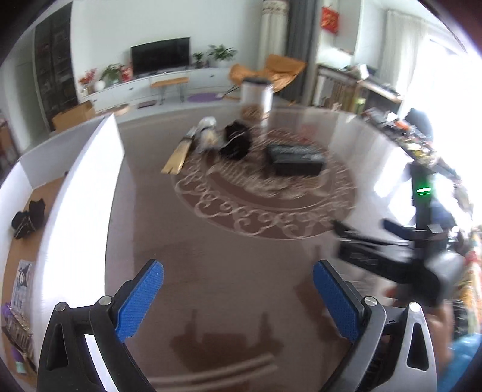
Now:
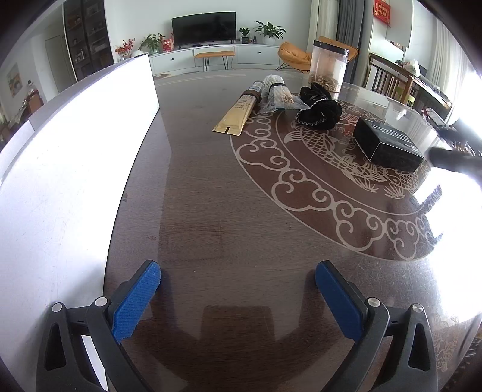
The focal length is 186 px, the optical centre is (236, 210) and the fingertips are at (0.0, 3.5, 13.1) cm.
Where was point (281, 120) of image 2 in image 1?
[210, 155]
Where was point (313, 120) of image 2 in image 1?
[230, 153]
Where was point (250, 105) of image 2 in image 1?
[186, 148]
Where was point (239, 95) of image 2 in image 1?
[179, 140]
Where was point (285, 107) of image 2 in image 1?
[208, 148]
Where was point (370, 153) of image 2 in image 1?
[274, 169]
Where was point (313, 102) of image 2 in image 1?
[229, 140]
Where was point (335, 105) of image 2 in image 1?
[247, 138]
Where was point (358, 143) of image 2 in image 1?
[268, 163]
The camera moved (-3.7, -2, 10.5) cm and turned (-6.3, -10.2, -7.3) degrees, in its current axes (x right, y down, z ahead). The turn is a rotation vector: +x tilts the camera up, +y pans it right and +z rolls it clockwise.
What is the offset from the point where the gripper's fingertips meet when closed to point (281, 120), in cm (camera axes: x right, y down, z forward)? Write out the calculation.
In image 1: (210, 155)
Lens distortion: too large to triangulate
Depth by eye: about 21.8 cm
Right of the camera: about 5.9 cm
Down from the camera: about -11.8 cm
From the fingertips = (right, down, depth) - fingertips = (5.9, -11.8, 21.8) - (0.0, 3.5, 13.1) = (5.9, -15.3, 8.7) cm
If I closed now, would that point be between the fingertips? no
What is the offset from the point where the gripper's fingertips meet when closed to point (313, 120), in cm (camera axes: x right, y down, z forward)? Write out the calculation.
In image 1: (230, 153)
Lens distortion: too large to triangulate
Depth by eye: about 20.2 cm
Right of the camera: about 9.8 cm
Down from the camera: about -11.4 cm
From the fingertips = (right, down, depth) - fingertips = (9.8, -11.4, 20.2) - (0.0, 3.5, 13.1) = (9.8, -14.9, 7.1) cm
If I closed now, would that point be between the fingertips? no
